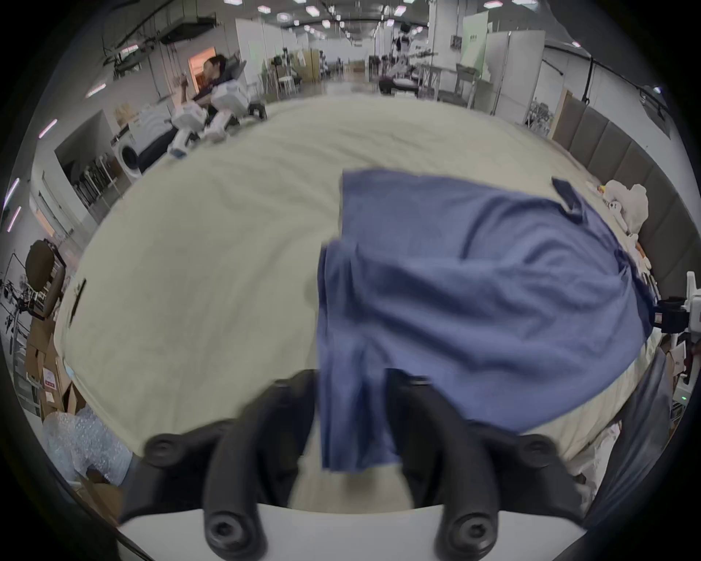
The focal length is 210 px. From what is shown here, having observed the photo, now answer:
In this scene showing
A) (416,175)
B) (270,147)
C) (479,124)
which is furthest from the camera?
(479,124)

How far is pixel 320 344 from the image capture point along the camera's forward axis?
140mm

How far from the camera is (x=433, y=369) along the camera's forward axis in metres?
0.143

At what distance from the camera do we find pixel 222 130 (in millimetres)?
414

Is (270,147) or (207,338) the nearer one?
(207,338)

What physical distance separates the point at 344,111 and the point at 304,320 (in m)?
0.617

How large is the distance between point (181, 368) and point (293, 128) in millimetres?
516

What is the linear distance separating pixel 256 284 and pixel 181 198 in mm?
285

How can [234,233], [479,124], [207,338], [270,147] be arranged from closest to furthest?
1. [207,338]
2. [234,233]
3. [270,147]
4. [479,124]

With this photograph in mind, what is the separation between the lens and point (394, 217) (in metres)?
0.209

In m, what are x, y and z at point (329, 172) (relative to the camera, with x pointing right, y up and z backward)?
(-0.030, 0.149, -0.260)

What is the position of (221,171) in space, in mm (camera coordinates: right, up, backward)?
(-241, 204, -302)

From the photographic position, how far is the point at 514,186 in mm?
260

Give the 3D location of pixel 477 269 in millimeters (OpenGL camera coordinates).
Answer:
(118, 11, -170)

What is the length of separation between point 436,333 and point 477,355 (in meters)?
0.042

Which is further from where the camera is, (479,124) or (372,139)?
(479,124)

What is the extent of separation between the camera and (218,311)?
157 millimetres

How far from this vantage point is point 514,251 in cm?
18.3

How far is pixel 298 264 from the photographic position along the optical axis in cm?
18.0

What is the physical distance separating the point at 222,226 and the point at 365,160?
0.221 metres

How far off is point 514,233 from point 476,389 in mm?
190

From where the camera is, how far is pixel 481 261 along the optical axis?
17.8 cm

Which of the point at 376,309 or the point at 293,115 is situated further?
the point at 293,115
